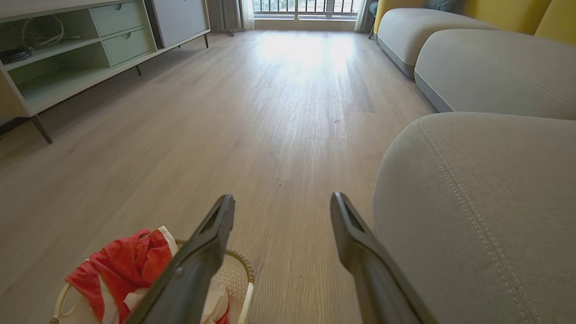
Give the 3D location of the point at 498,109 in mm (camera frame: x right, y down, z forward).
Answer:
(662, -166, 762)

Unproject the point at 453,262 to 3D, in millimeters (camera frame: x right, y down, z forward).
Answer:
(186, 113, 274)

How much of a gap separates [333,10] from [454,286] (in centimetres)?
385.9

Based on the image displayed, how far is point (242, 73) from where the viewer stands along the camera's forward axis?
1.77 metres

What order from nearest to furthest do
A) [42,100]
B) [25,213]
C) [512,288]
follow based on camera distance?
[512,288], [25,213], [42,100]

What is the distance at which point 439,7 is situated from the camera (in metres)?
1.94

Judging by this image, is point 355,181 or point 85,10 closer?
point 355,181

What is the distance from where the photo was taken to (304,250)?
0.61 meters

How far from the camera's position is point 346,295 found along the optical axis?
526mm

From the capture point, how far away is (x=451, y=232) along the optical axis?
28.9 cm

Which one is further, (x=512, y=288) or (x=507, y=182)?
(x=507, y=182)

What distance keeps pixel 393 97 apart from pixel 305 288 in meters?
1.20

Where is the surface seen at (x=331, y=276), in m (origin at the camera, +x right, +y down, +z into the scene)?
(0.101, 0.265, 0.562)

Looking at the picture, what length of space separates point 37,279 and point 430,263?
0.84 m

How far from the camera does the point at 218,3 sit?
296.8 centimetres

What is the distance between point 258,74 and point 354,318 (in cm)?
162.2

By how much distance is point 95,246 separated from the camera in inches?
24.43

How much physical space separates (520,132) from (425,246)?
8.97 inches

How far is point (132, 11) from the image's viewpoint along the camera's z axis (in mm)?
1395

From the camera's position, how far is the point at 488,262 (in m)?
0.24

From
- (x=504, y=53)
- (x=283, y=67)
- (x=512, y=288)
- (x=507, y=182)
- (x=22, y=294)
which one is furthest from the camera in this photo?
(x=283, y=67)

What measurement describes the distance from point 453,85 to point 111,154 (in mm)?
1463

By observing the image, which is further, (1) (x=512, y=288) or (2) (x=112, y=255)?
(2) (x=112, y=255)
